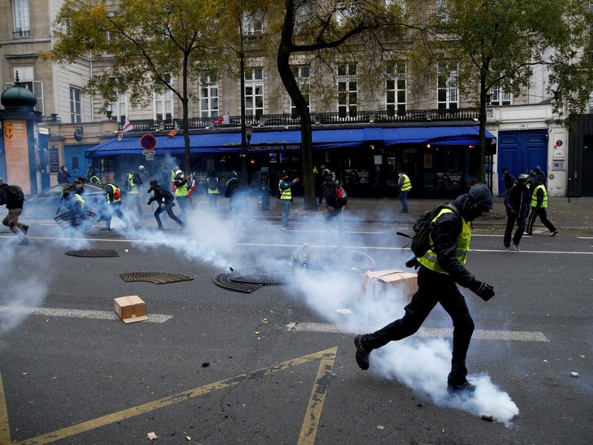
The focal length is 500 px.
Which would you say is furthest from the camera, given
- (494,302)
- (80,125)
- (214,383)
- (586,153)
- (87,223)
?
(80,125)

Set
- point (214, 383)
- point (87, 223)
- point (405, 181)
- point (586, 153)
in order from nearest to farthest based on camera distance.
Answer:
point (214, 383) → point (87, 223) → point (405, 181) → point (586, 153)

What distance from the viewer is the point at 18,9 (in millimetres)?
30185

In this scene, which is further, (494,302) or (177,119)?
(177,119)

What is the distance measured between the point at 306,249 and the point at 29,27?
2952cm

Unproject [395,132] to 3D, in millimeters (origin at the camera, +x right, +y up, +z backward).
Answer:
(4708, 4300, -23544)

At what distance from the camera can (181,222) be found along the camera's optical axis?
1322 centimetres

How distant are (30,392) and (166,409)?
48.3 inches

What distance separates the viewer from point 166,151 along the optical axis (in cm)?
2485

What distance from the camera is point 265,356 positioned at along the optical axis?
4720mm

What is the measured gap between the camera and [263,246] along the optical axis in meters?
10.7

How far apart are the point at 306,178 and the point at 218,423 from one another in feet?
44.3

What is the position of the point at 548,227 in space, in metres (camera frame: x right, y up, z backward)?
(6.33, -0.13, -12.35)

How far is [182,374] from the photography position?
14.3 ft

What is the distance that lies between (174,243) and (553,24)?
12.0m

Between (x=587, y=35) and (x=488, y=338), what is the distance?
46.7 feet

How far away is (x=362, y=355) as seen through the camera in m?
4.16

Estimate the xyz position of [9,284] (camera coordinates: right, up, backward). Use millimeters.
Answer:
(-4354, -938, -7607)

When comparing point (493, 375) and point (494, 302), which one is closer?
point (493, 375)

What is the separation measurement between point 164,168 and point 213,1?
1117 centimetres

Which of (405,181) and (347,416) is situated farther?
(405,181)

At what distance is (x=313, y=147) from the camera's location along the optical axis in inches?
912

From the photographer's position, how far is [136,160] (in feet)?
90.9
